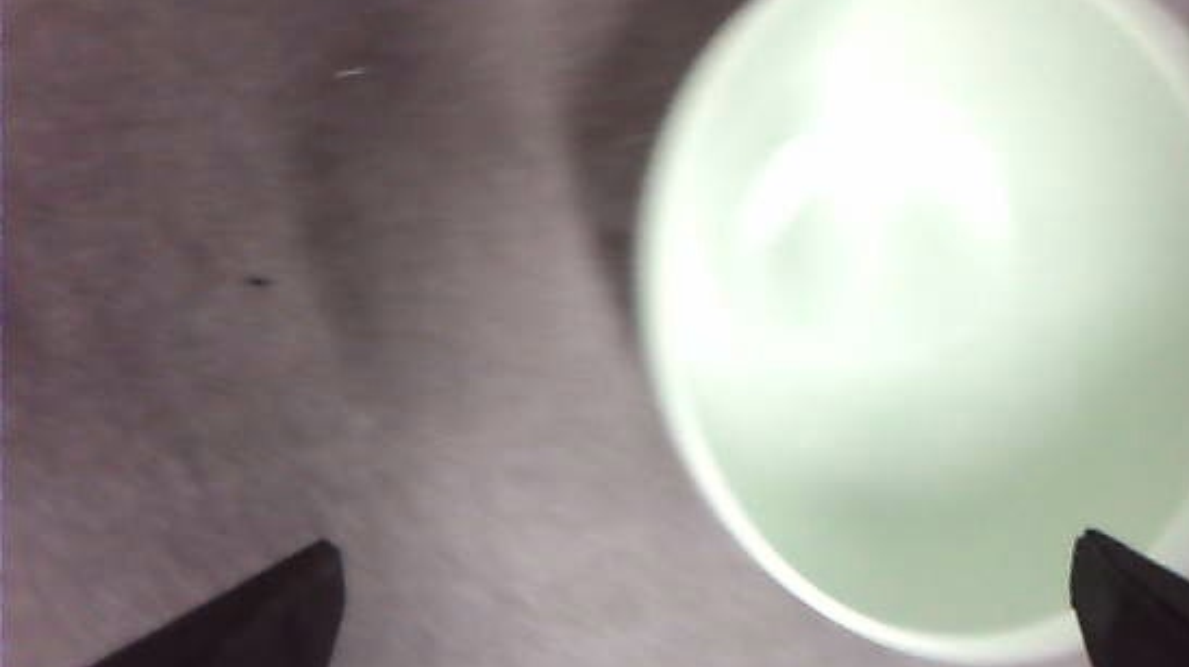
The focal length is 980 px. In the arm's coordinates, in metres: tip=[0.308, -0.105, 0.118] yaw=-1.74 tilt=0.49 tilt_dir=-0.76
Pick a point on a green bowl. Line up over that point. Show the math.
Green bowl: at (957, 283)
Going straight down, the gripper lands at: (588, 481)
Error right in the picture ≈ 0.089 m
Error up in the picture ≈ 0.045 m
Picture right, in the arm's axes = (cos(yaw), sin(yaw)) = (cos(-1.74), sin(-1.74)) = (-0.168, -0.986)
Picture up, in the arm's axes = (-sin(yaw), cos(yaw)) = (0.986, -0.168)
Move = error right * picture right + error up * picture up = 0.089 * (-0.168, -0.986) + 0.045 * (0.986, -0.168) = (0.029, -0.095) m
Target = tip + move = (0.308, -0.105) + (0.029, -0.095) = (0.337, -0.200) m
Length of the move = sqrt(0.029^2 + (-0.095)^2) = 0.099 m
Lined up already (within 0.02 m)? 0.099 >= 0.02, so no
